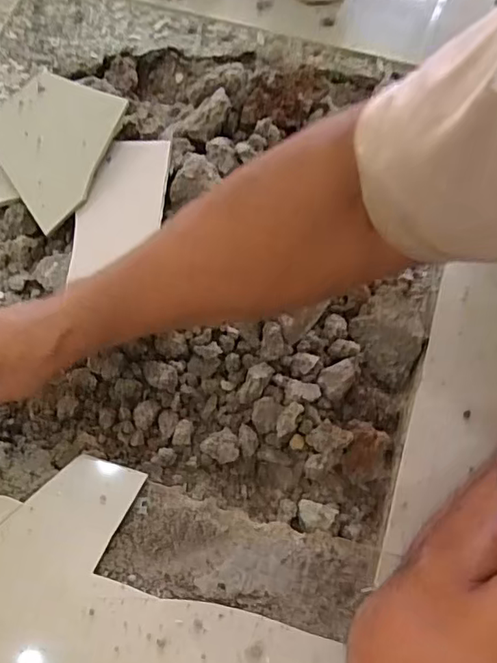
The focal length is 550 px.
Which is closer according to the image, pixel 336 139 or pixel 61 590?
pixel 336 139

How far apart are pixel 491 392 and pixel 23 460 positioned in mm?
469

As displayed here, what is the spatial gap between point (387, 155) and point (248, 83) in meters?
0.43

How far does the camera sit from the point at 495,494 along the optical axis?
419mm

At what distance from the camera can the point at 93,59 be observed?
0.77 metres

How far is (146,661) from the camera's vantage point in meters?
0.41

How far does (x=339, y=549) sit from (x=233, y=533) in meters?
0.10

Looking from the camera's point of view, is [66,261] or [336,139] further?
[66,261]

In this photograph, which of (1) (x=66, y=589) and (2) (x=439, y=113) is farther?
(1) (x=66, y=589)

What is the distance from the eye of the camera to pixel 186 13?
81.1cm

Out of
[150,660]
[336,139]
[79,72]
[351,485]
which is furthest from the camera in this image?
[79,72]

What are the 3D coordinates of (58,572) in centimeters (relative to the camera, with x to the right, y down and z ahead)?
(-16.9, 21.6, 44.0)

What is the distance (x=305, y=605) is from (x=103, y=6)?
78.2 cm

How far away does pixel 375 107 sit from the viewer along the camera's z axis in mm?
333

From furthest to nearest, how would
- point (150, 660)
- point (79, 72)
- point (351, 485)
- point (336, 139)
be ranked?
point (79, 72) → point (351, 485) → point (150, 660) → point (336, 139)

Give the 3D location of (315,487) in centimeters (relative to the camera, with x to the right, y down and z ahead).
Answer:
(6.8, 16.2, 55.1)

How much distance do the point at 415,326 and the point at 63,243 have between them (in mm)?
388

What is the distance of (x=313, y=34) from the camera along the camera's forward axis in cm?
81.4

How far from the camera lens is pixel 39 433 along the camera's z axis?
1.757 feet

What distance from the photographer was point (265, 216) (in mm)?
365

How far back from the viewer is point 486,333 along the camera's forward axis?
63.0 centimetres

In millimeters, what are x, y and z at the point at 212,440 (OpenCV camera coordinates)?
(-35, 111, 530)

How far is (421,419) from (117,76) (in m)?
0.55
